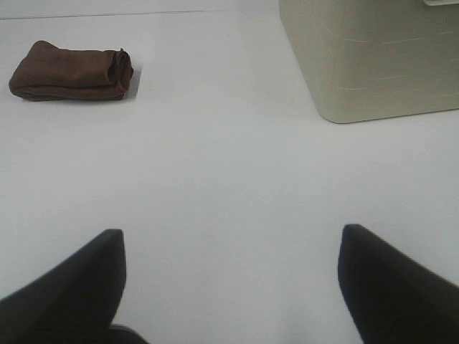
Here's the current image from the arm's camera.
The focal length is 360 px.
Q1. How far ahead, along the approach direction, is the towel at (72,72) from the gripper fingers?
A1. 40 cm

Q2. Alignment to the towel, two components please: lateral and vertical.
A2. left: 20 cm / up: 1 cm

